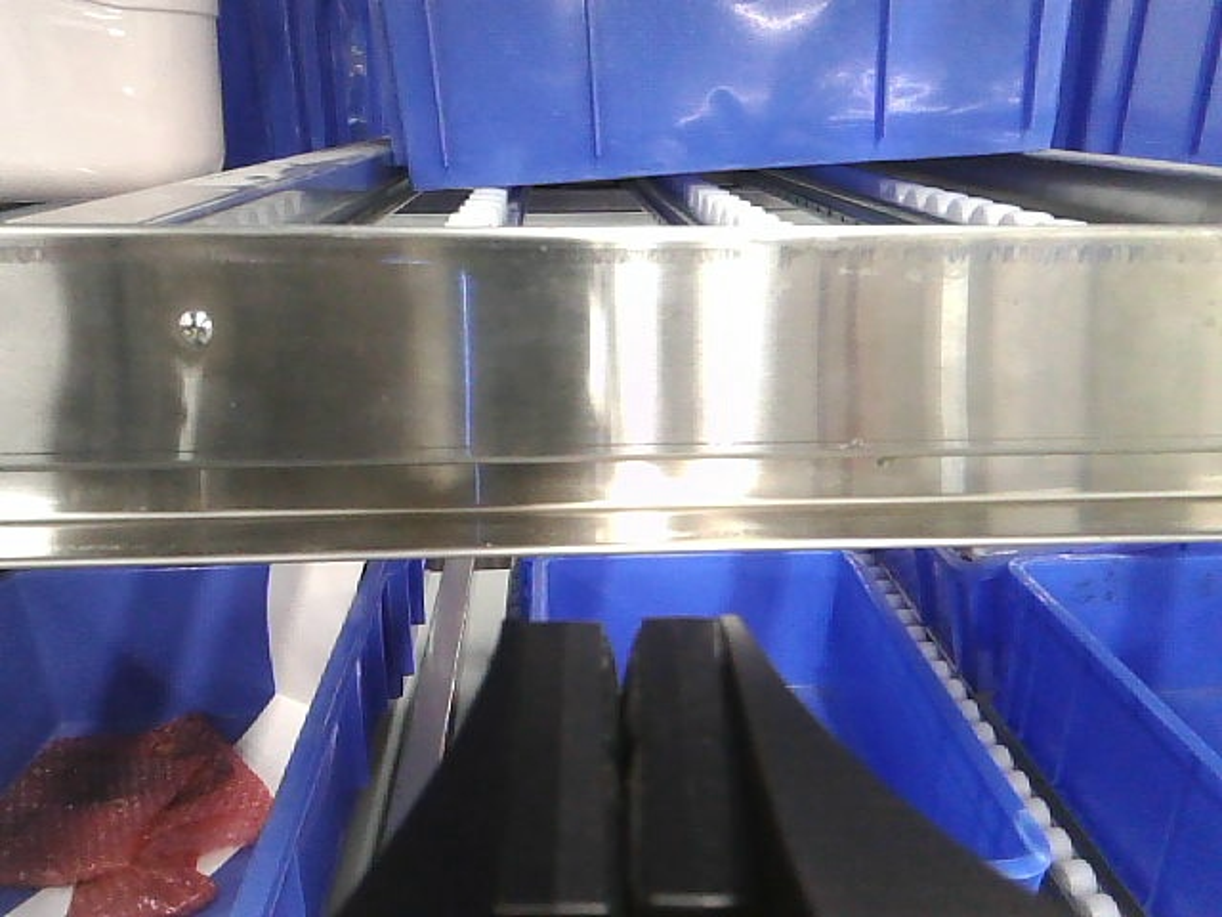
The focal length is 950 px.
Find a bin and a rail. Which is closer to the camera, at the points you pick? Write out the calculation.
Bin: at (107, 94), depth ≈ 49.4 cm
Rail: at (611, 383), depth ≈ 26.2 cm
Compare the depths: 26.2 < 49.4
Closer: rail
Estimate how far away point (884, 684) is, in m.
0.847
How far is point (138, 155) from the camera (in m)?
0.512
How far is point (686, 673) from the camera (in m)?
0.104
